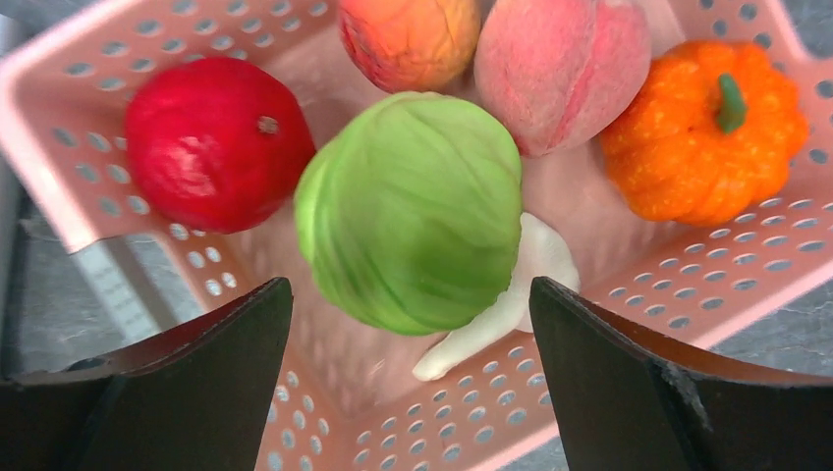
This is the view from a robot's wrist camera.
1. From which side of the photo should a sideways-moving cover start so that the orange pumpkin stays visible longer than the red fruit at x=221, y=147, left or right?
Left
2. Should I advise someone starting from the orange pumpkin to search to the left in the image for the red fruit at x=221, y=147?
Yes
